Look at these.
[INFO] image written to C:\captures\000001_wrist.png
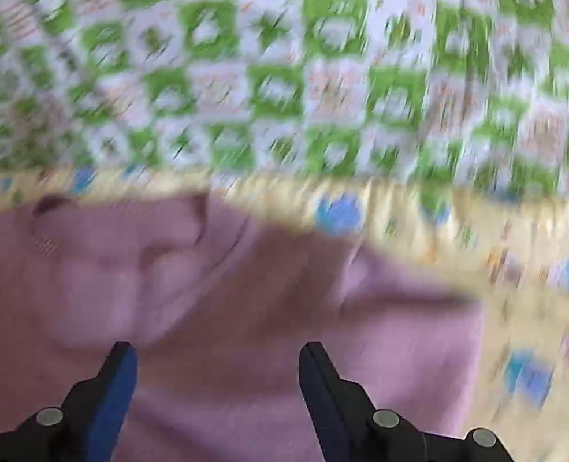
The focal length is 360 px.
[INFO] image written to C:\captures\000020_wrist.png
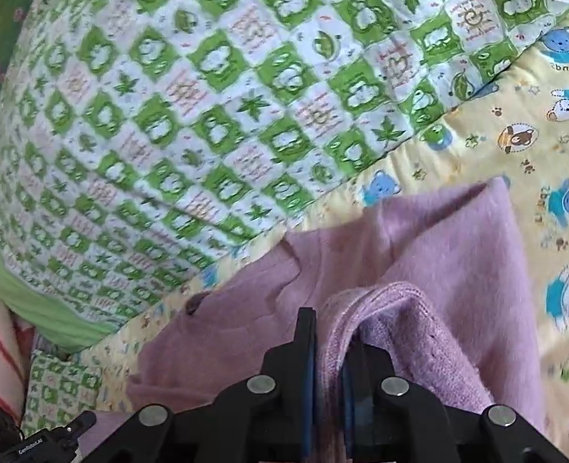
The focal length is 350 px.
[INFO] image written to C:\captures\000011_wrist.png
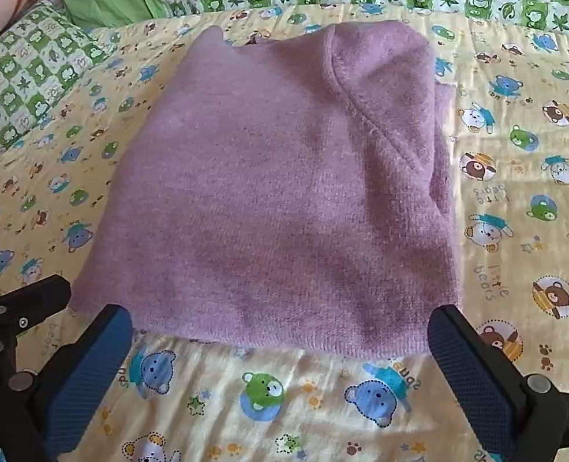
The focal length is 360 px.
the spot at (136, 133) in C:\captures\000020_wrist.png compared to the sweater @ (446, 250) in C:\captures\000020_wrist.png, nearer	The sweater @ (446, 250) in C:\captures\000020_wrist.png
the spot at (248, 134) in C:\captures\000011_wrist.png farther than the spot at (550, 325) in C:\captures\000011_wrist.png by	6.3 cm
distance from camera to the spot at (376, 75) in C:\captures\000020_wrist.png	25.2 cm
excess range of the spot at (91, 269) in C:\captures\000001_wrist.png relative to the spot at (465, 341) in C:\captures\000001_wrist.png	5.5 cm
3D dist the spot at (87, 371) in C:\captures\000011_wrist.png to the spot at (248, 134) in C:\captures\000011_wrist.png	17.4 cm
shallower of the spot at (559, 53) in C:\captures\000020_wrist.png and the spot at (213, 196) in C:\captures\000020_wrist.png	The spot at (559, 53) in C:\captures\000020_wrist.png
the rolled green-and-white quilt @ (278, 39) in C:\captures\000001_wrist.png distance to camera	20.9 cm
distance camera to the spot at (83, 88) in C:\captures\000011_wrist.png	45.2 cm
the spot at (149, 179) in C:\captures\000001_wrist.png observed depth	28.7 cm
